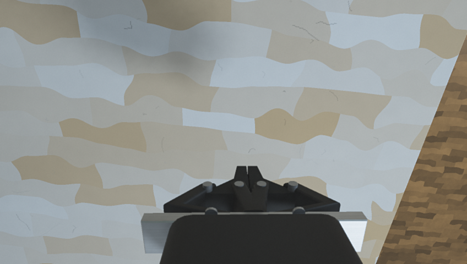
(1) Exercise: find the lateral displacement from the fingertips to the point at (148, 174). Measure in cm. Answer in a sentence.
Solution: The side offset from the fingertips to the point at (148, 174) works out to 8.2 cm left.
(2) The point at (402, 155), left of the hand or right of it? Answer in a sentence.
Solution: With respect to the fingers, the point at (402, 155) is located on the right.
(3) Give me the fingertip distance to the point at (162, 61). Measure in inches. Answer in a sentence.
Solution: From the end effector fingertips to the point at (162, 61) it is 4.5 in.
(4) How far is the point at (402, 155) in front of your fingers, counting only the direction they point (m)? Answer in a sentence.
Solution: Moving straight along its axis, the tool tip reaches the level of the point at (402, 155) after 0.085 m.
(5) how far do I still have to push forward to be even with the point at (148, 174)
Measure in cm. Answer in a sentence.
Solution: Moving straight along its axis, the tool tip reaches the level of the point at (148, 174) after 8.3 cm.
